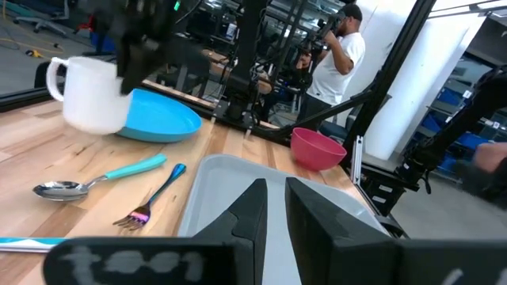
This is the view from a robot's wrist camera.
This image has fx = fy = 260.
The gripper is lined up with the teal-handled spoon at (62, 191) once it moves 230 mm to the left and 92 mm down.
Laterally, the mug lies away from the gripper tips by 223 mm to the left.
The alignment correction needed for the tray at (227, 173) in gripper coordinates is 65 mm to the left and 164 mm down.
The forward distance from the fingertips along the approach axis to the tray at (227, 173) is 346 mm.
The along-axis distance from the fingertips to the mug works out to 238 mm.
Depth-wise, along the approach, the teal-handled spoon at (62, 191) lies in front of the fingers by 155 mm.
